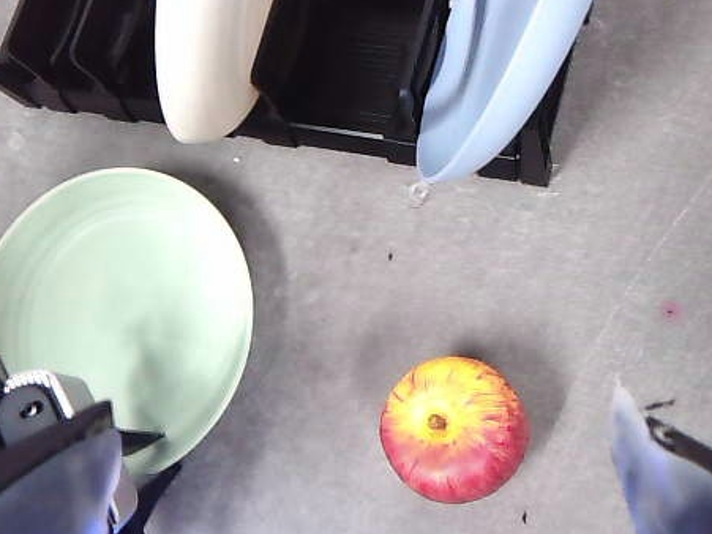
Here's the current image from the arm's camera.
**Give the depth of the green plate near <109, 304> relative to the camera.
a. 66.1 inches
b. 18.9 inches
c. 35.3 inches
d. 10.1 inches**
b

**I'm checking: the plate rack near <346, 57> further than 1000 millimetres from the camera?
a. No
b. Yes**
a

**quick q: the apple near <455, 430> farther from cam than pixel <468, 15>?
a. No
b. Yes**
a

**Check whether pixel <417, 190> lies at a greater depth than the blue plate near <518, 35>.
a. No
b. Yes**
b

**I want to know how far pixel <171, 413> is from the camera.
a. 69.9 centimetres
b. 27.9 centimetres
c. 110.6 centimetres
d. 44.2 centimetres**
d

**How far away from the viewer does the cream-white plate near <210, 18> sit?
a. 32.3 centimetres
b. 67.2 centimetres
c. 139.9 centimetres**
a

